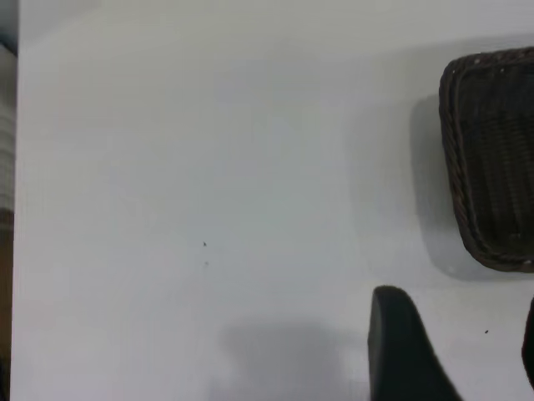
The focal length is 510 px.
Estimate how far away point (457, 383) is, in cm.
49.7
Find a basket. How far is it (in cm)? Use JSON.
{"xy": [486, 88], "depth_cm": 50.8}
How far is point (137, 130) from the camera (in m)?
0.584
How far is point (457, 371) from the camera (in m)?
0.500
